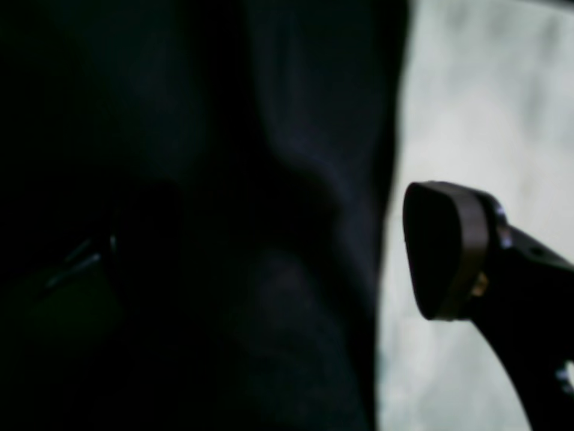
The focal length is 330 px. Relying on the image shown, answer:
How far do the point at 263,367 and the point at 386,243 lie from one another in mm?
83

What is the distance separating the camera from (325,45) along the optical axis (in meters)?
0.153

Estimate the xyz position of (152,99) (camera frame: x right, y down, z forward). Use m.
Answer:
(-0.057, -0.049, 0.141)

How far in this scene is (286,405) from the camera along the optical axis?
15.6 cm

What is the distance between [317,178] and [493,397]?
13.9 cm

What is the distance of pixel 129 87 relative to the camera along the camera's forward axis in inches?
5.46

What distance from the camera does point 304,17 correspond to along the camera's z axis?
15.1 cm

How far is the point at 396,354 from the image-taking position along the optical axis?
0.509 feet

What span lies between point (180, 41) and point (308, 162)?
0.246 feet

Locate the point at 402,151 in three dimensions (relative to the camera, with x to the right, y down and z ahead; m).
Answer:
(0.058, -0.032, 0.161)

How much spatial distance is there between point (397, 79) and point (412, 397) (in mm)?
155

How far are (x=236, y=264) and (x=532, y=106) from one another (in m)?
0.170

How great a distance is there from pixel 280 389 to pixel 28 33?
0.185 m

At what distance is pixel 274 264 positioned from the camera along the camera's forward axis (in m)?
0.151

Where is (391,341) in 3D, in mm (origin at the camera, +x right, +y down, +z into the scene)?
(51, 61, 155)

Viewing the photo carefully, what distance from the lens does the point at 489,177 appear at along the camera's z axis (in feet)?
0.539

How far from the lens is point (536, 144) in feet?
0.546

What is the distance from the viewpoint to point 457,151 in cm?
16.3
